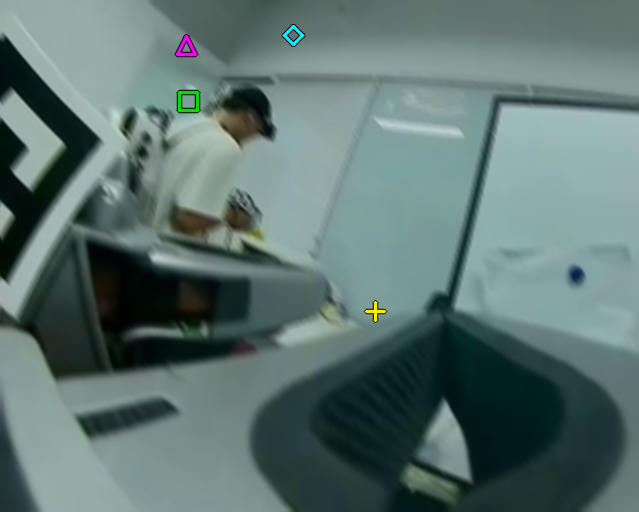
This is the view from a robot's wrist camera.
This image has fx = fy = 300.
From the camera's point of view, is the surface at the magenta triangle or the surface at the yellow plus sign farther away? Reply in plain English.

the surface at the magenta triangle

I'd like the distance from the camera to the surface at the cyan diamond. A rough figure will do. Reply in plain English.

Its depth is about 2.5 m.

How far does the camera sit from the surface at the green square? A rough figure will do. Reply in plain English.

The depth is 3.2 m.

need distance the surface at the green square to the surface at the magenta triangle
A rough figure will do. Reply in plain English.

0.6 m or so.

